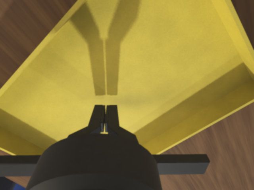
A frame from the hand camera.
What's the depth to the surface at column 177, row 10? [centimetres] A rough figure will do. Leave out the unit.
11

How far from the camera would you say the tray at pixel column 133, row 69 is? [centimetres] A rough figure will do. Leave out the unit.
14

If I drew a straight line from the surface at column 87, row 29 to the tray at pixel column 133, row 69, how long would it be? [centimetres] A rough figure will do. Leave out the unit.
4

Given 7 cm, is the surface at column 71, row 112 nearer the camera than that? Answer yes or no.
no

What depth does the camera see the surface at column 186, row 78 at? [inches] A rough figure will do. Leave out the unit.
6

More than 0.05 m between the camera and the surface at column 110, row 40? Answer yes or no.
yes

